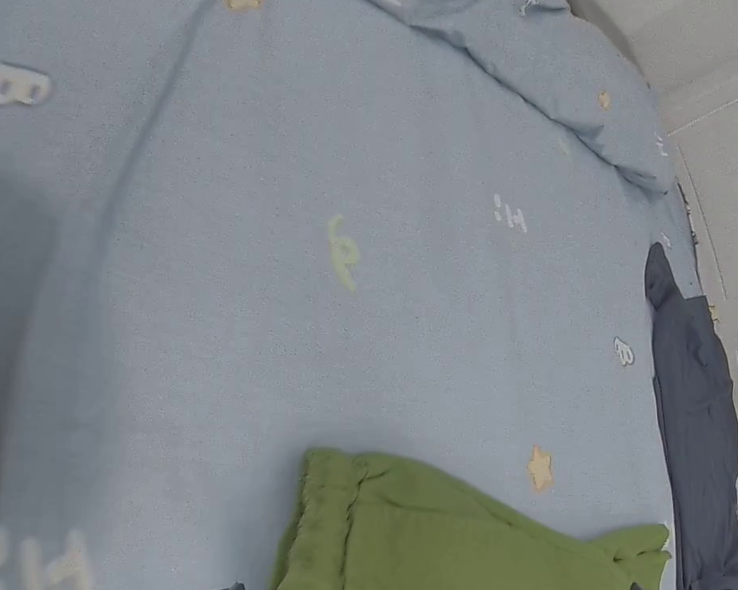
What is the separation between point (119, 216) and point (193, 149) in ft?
0.206

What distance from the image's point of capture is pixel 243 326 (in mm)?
221

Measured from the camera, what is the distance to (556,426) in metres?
0.327

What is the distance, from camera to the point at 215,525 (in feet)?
0.566

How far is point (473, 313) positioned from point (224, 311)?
0.611ft

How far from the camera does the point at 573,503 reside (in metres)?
0.306

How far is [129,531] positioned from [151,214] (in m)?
0.156

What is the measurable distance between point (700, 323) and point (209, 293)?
2.919 ft

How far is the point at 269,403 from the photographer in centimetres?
21.1

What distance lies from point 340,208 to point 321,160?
0.039m

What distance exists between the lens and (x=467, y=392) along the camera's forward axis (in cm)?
28.5

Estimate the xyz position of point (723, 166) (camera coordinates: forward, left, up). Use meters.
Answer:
(0.852, -0.887, 0.390)

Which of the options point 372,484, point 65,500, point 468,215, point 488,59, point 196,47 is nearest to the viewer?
point 65,500

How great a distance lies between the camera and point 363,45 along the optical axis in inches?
14.75

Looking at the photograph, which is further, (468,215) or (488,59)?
(488,59)

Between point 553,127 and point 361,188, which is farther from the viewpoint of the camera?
point 553,127

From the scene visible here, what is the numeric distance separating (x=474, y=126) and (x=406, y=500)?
37.4cm

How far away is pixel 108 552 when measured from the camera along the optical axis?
0.144 metres

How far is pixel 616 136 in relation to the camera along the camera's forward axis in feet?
1.969

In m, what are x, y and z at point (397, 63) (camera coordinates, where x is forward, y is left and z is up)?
(0.392, -0.022, 0.225)

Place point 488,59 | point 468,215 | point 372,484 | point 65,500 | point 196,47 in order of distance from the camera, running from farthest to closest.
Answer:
point 488,59 > point 468,215 > point 196,47 > point 372,484 > point 65,500

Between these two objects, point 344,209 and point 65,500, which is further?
point 344,209

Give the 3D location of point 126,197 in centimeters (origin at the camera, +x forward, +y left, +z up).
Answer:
(21.3, 12.8, 5.5)
